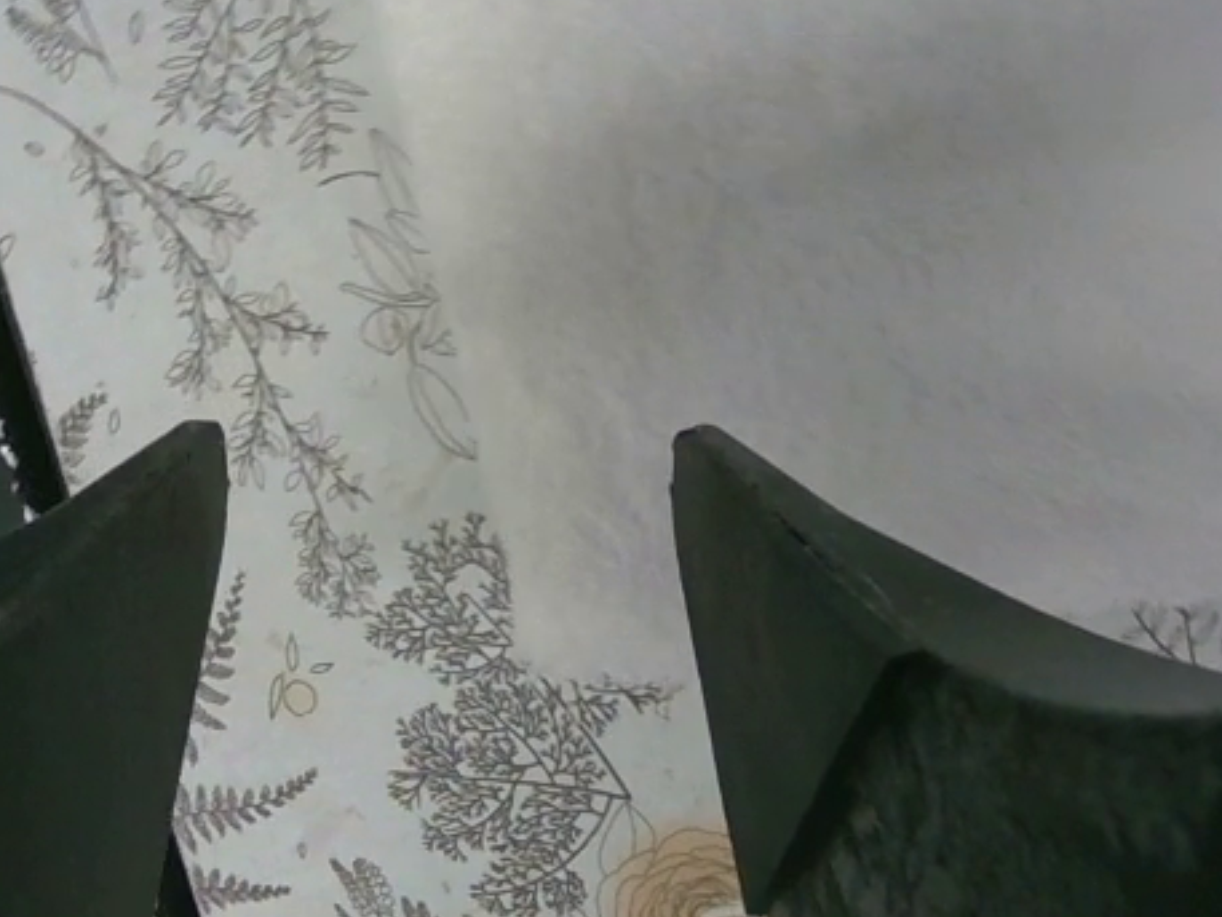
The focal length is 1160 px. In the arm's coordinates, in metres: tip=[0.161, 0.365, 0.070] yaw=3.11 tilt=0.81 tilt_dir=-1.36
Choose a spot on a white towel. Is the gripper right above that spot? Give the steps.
White towel: pixel (971, 41)
Where the gripper would land: (538, 367)
Offset right in the image: about 0.069 m
Offset up in the image: about 0.055 m
Image right, in the arm's axes = (cos(yaw), sin(yaw)) = (cos(3.11), sin(3.11)) = (-1.000, 0.032)
Image up, in the arm's axes = (-sin(yaw), cos(yaw)) = (-0.032, -1.000)
Move = offset right * image right + offset up * image up = 0.069 * (-1.000, 0.032) + 0.055 * (-0.032, -1.000) = (-0.071, -0.053) m
Target = tip + move = (0.161, 0.365) + (-0.071, -0.053) = (0.090, 0.312) m
Length of the move = sqrt((-0.071)^2 + (-0.053)^2) = 0.089 m
Lined up (within 0.02 m)? 0.089 >= 0.02, so no
